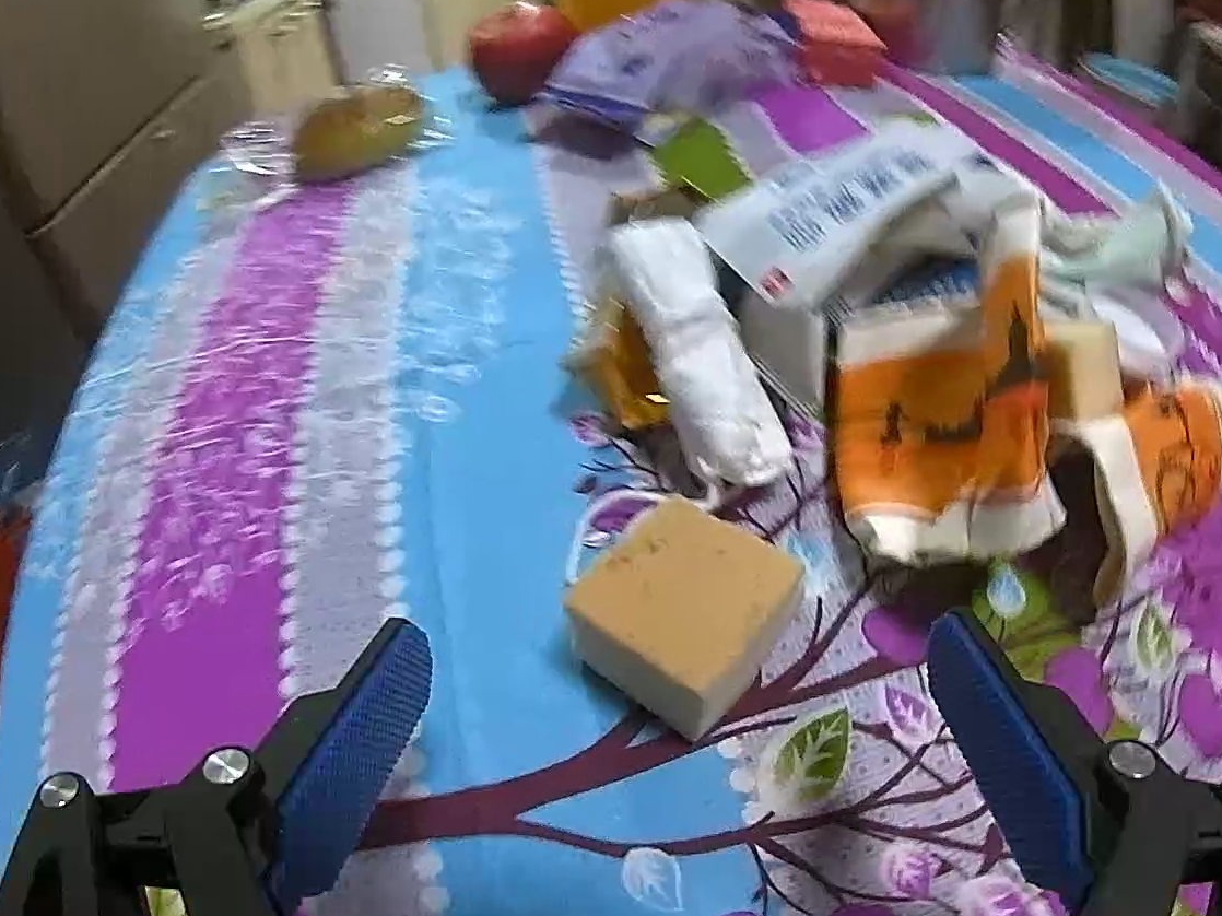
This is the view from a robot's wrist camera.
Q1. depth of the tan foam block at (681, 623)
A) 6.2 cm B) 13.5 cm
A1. B

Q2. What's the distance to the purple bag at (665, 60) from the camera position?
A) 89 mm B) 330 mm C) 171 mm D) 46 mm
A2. B

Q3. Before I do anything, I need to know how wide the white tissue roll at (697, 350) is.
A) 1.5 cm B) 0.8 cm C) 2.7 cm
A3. C

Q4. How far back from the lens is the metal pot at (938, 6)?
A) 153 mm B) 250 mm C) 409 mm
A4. C

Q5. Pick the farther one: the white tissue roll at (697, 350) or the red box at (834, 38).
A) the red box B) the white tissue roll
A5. A

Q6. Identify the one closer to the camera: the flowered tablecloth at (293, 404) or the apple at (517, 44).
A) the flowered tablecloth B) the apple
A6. A

